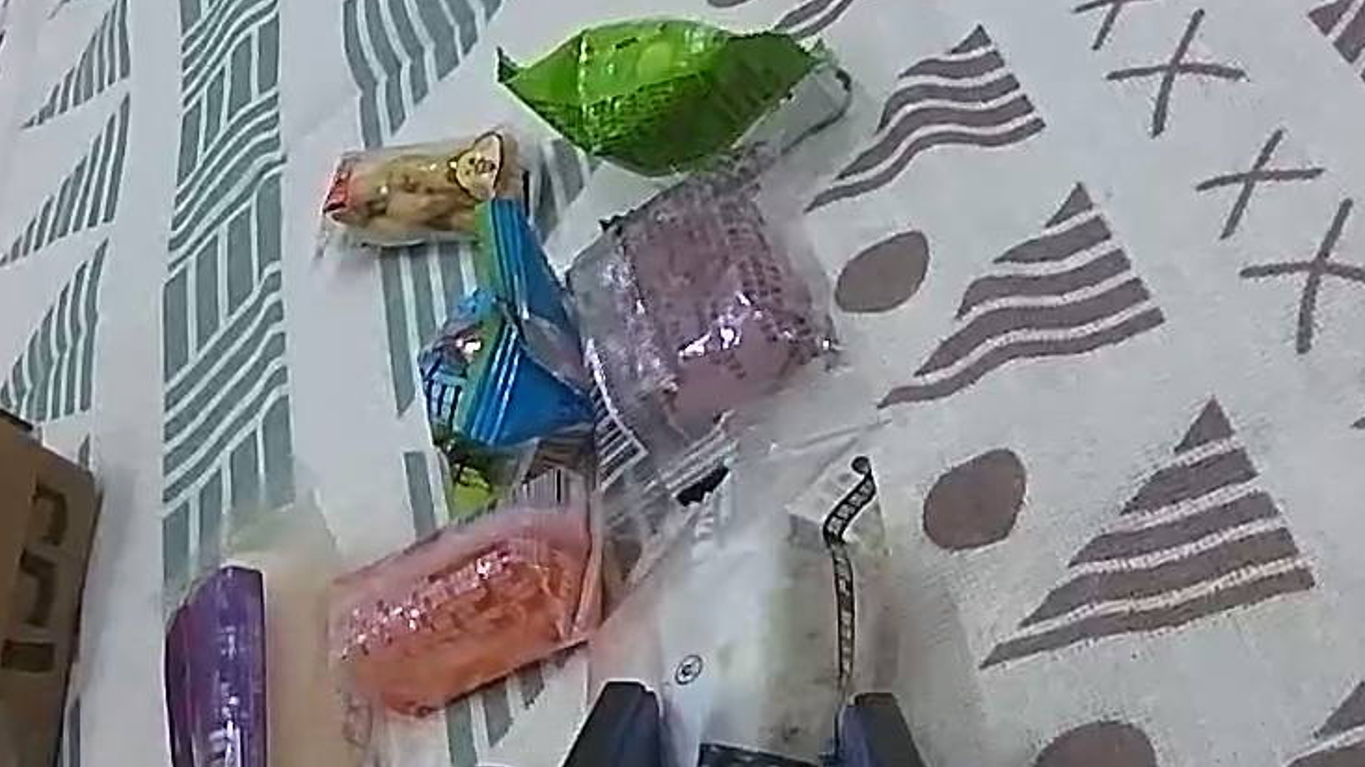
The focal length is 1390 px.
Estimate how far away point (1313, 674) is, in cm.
16.3
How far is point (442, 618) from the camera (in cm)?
23.5
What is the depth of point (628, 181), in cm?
27.7
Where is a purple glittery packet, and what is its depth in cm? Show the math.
Location: (697, 296)
Edge pixels: (595, 369), (799, 242)
Size in pixels = √((799 − 595)² + (369 − 242)²) = 240 px
Real size ≈ 4.1 cm
Depth = focal length × real size / size in pixels = 1390 × 4.1 / 240 = 23.7 cm
